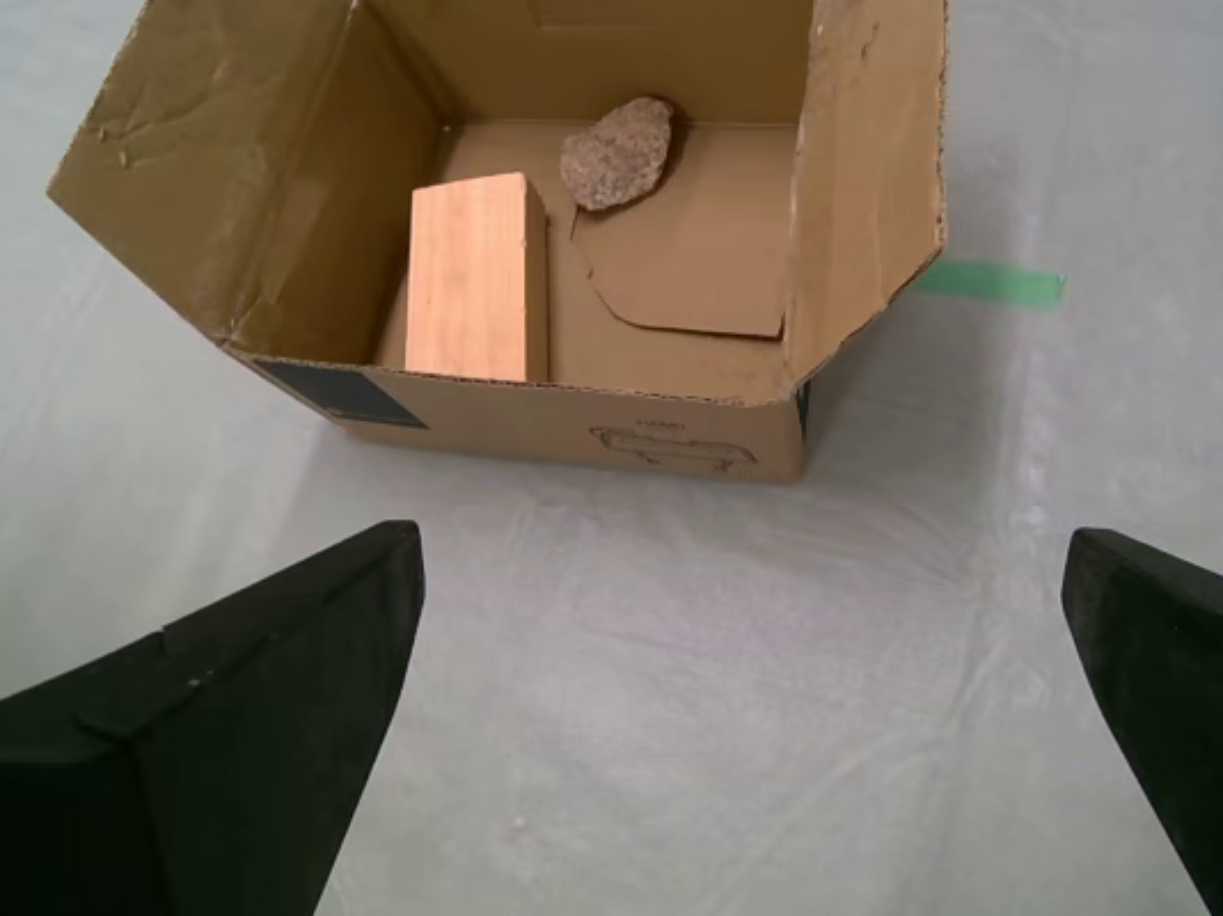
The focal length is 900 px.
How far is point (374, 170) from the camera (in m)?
0.448
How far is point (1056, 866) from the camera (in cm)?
32.1
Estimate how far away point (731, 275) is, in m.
0.431
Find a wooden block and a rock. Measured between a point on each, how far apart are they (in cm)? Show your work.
Wooden block: at (477, 234), depth ≈ 42.2 cm
Rock: at (614, 161), depth ≈ 44.7 cm
Offset across the image ≈ 7.6 cm
Depth offset = 44.7 - 42.2 = 2.5 cm
Distance = √(offset across the image² + depth offset²) = √(7.6² + 2.5²) = 8.0 cm
